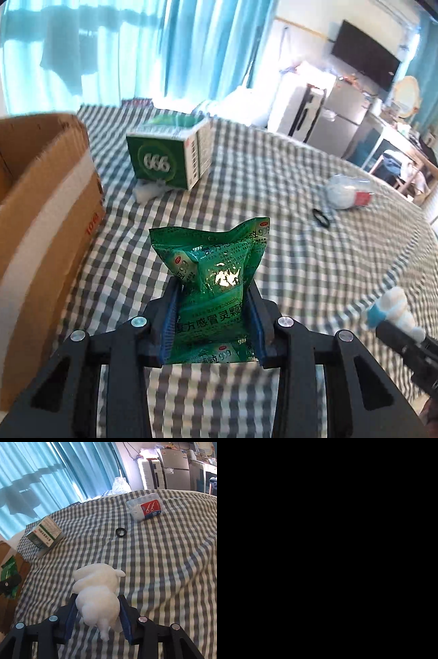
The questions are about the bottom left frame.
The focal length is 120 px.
Prompt: Please work out how wide the white plush toy at 98,595 is.
Response: 0.039 m

Prompt: Tell me how far into the scene the sachet at 8,572 sits, measured from the camera.
Response: 0.163 m

Prompt: What depth would a depth sensor at the camera report for the green medicine carton at 45,535?
Response: 0.310 m

Prompt: how far is it the sachet at 8,572 to the green medicine carton at 45,535
Response: 0.180 m

